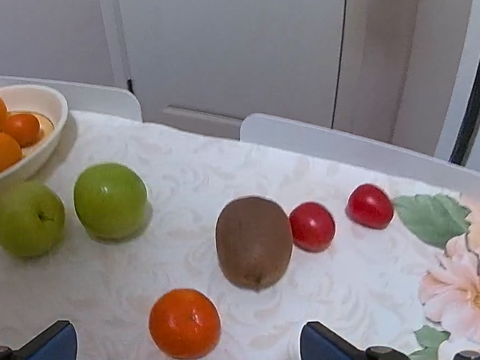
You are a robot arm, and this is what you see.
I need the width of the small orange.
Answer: about 1.6 inches
